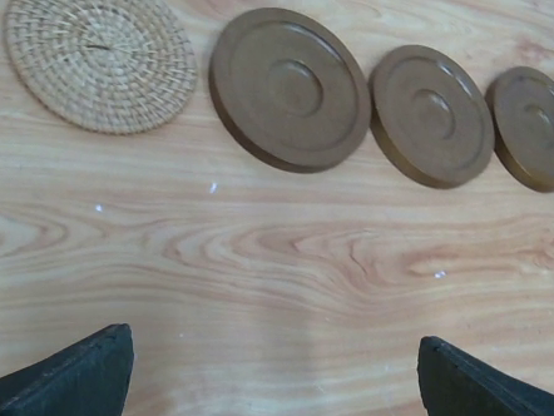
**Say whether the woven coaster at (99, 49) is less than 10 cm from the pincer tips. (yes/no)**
No

